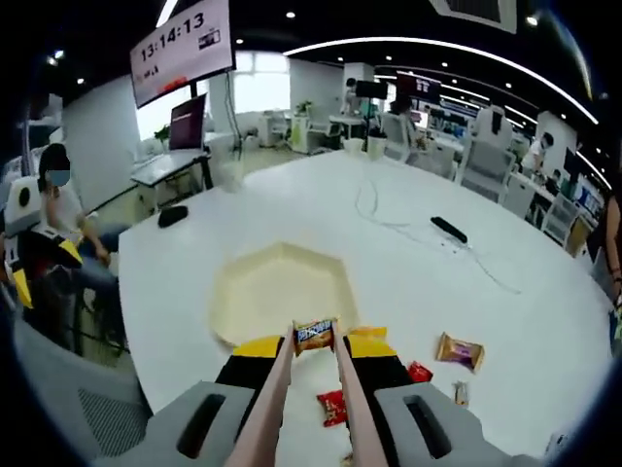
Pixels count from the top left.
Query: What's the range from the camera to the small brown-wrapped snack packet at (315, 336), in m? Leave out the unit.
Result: 0.115
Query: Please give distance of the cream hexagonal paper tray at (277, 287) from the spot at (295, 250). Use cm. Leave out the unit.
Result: 7.3
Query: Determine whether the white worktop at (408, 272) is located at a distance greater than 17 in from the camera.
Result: no
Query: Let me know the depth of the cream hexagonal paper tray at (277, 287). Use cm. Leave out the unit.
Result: 31.4
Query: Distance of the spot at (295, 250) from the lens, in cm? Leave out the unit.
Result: 35.1
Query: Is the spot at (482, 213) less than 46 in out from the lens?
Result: yes
